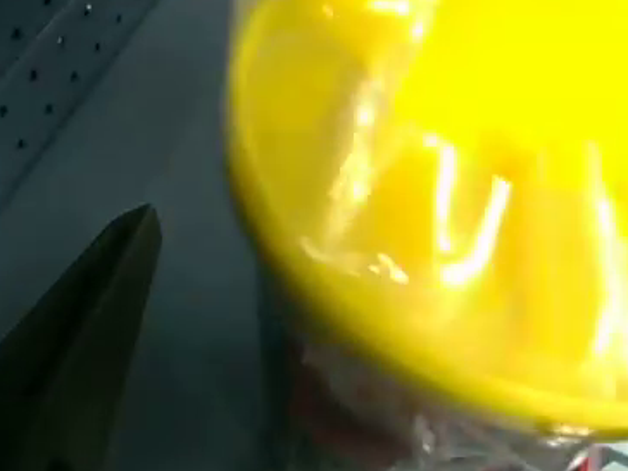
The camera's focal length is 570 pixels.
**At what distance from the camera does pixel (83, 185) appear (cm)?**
29.8 cm

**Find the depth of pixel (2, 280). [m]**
0.268 m

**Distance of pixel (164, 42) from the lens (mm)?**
357 mm

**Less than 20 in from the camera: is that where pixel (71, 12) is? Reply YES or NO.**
YES

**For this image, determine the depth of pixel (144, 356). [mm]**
254 mm

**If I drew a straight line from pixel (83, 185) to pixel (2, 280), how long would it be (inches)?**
2.4 in

